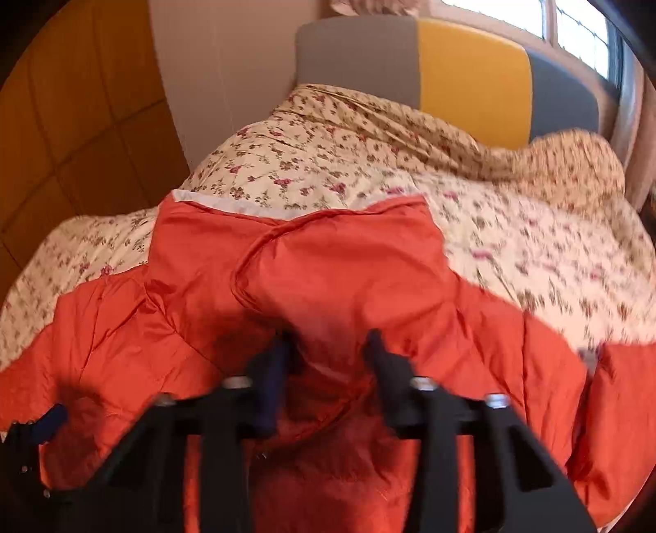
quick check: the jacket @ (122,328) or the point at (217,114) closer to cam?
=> jacket @ (122,328)
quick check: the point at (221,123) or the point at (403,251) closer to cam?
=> point at (403,251)
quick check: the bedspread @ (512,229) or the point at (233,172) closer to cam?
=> bedspread @ (512,229)
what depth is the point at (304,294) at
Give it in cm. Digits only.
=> 10.9
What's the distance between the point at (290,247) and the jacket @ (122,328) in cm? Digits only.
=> 16.4
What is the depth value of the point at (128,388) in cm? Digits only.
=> 12.2
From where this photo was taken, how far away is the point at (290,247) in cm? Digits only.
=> 11.7
